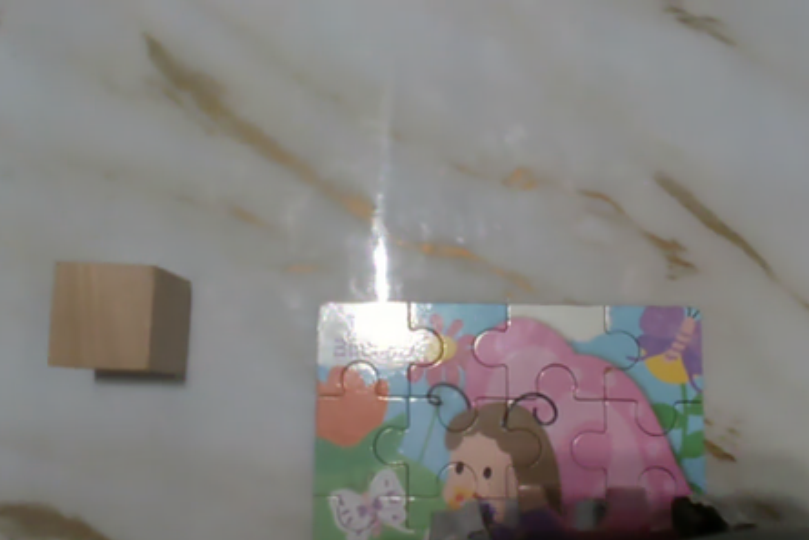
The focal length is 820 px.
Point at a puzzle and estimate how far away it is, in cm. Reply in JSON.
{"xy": [493, 402], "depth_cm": 25.6}
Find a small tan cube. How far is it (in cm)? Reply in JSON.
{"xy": [119, 300], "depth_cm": 23.5}
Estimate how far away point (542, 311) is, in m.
0.26
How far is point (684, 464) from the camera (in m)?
0.25
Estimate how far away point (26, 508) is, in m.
0.26
